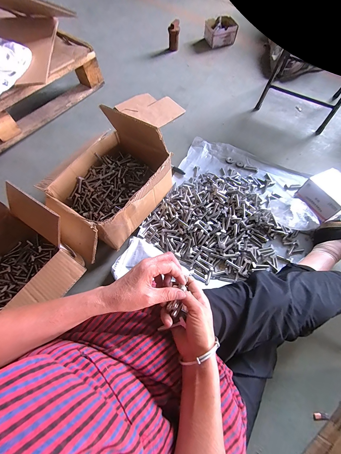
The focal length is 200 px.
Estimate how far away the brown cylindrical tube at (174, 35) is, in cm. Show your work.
Edges: (174, 19), (174, 51)
Physical size ≈ 18.9 cm
Size in the image = 51 − 19 = 32 px
Distance = focal length × physical size / size in the image = 200 × 18.9 / 32 = 118.1 cm
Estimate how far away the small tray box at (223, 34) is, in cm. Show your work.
Edges: (204, 31), (238, 31)
Physical size ≈ 20.8 cm
Size in the image = 238 − 204 = 34 px
Distance = focal length × physical size / size in the image = 200 × 20.8 / 34 = 122.4 cm
